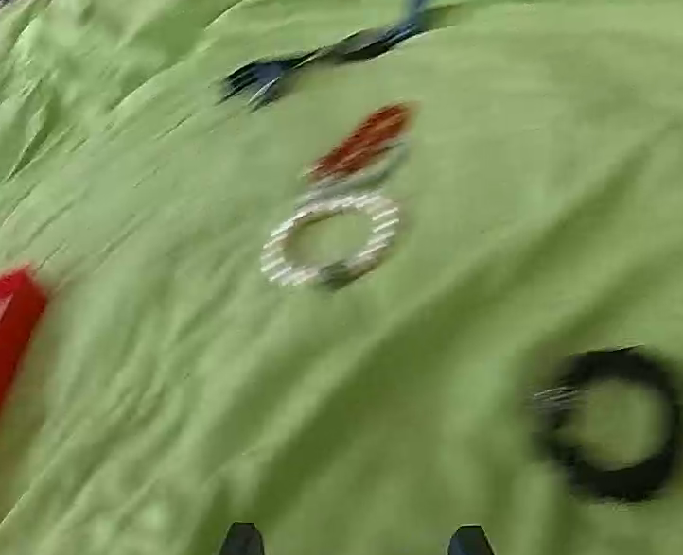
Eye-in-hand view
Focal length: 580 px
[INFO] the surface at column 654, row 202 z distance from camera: 8.4 inches
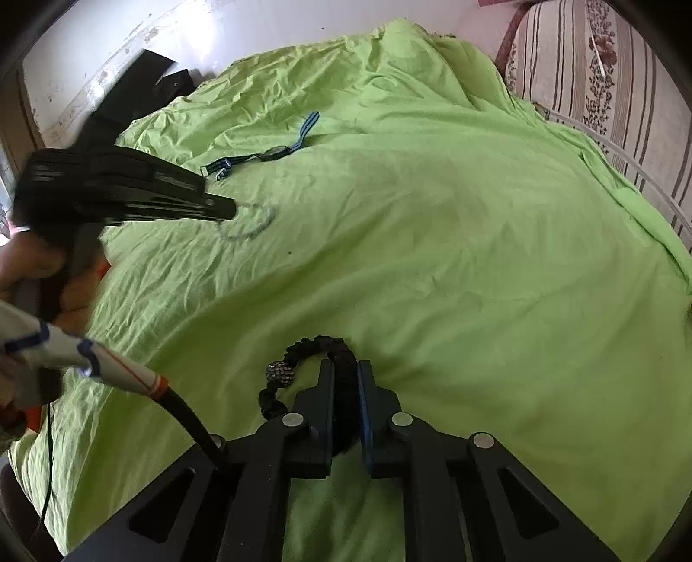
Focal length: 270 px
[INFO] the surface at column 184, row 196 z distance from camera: 4.5 inches
